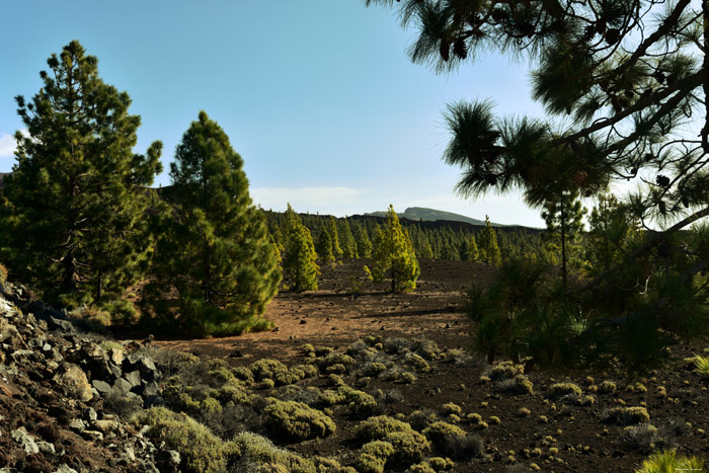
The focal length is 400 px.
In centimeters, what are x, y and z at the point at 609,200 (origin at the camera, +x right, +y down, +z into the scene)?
(303, -43, 475)

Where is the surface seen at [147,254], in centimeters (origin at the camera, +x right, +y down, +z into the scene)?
(-858, 75, 1652)

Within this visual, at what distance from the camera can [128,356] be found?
9.67 m

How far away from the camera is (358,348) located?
1496 centimetres

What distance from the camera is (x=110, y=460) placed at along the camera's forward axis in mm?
5340

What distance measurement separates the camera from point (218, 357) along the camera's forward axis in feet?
43.9

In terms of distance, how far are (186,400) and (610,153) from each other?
8875 mm

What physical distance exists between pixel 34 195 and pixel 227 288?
7.55 m

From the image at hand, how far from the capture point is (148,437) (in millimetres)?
6707

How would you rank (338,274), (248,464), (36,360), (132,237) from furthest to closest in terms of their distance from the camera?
(338,274), (132,237), (36,360), (248,464)

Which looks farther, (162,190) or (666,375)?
(162,190)

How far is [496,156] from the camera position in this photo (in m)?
3.87

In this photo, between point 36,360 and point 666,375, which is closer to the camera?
point 36,360

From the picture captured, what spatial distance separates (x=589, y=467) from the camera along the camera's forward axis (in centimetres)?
684

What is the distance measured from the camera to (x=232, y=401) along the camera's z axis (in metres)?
9.19

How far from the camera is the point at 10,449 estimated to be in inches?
170

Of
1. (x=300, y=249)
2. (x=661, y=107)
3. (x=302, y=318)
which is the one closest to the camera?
(x=661, y=107)

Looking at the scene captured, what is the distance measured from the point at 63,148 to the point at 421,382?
15079mm

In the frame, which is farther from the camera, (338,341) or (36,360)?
(338,341)

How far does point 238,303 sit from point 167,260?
334 centimetres

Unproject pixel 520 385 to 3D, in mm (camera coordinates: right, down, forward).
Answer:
(4434, 3986, 10680)

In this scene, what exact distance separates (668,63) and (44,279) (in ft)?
60.9

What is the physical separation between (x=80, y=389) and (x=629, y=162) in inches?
352
